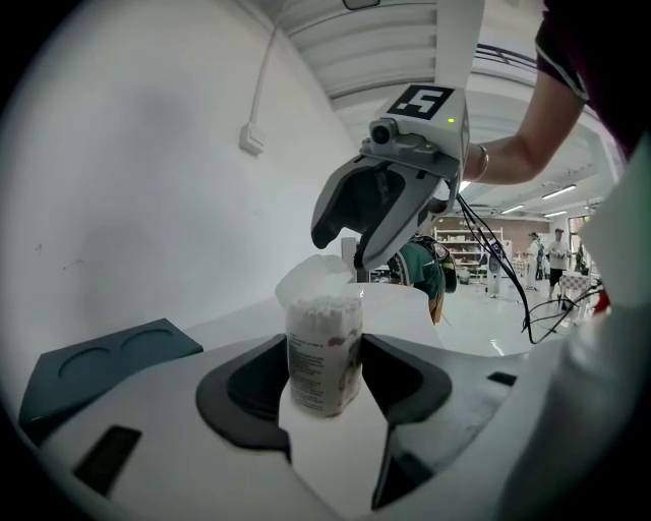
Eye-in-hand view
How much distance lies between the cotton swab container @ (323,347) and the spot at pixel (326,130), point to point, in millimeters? 1495mm.
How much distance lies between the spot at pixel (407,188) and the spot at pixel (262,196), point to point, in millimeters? 540mm.
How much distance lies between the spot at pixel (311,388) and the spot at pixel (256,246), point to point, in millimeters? 505mm.
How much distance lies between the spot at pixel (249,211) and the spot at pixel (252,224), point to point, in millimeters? 46mm.
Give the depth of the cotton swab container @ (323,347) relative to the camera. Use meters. 0.073m.
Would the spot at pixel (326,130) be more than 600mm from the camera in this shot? Yes.
